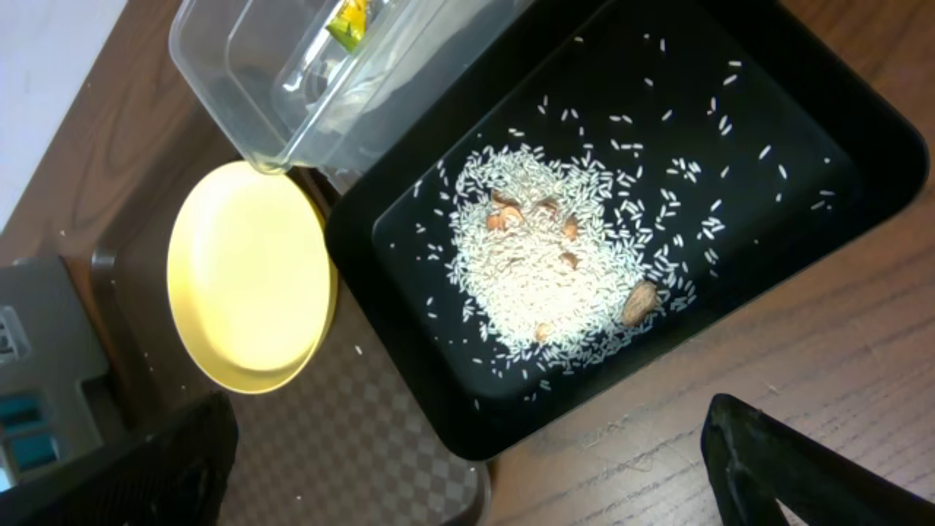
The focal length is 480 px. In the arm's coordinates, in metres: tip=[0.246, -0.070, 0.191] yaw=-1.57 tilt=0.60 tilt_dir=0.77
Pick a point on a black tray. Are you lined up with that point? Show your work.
Black tray: at (576, 53)
Going straight down, the gripper lands at: (612, 316)
Offset right in the image ≈ -0.022 m
Offset up in the image ≈ 0.157 m
Image right, in the arm's axes = (cos(yaw), sin(yaw)) = (cos(-1.57), sin(-1.57)) = (0.001, -1.000)
Image up, in the arm's axes = (-sin(yaw), cos(yaw)) = (1.000, 0.001)
Move = offset right * image right + offset up * image up = -0.022 * (0.001, -1.000) + 0.157 * (1.000, 0.001) = (0.157, 0.022) m
Goal = tip + move = (0.246, -0.070) + (0.157, 0.022) = (0.403, -0.048) m
Length of the move = sqrt(0.157^2 + 0.022^2) = 0.159 m
Lined up (within 0.02 m)? 0.159 >= 0.02, so no
